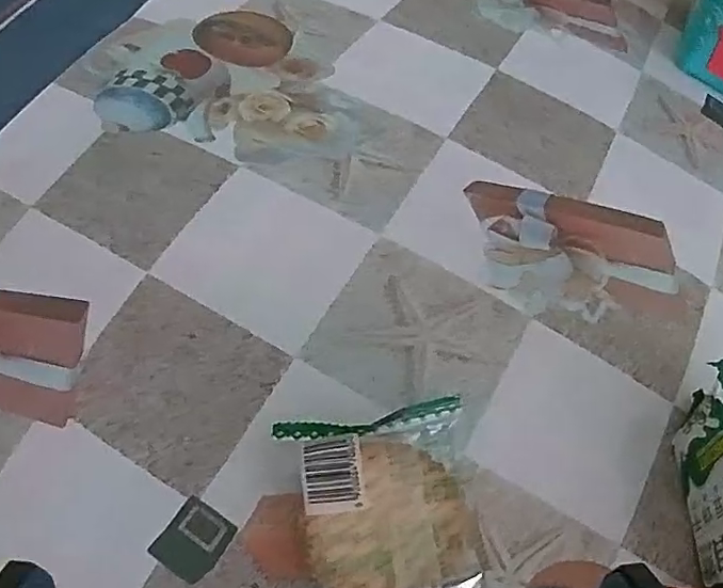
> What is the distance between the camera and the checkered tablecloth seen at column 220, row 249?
24.7 cm
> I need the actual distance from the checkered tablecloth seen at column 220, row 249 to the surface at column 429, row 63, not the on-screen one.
14.4 cm
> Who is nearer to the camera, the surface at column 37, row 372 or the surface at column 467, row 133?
the surface at column 37, row 372
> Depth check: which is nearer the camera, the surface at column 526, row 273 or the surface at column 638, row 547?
the surface at column 638, row 547
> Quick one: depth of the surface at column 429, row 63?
30.9 cm
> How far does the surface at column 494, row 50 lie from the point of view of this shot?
32.0 cm
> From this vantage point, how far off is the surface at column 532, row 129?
29.2 cm
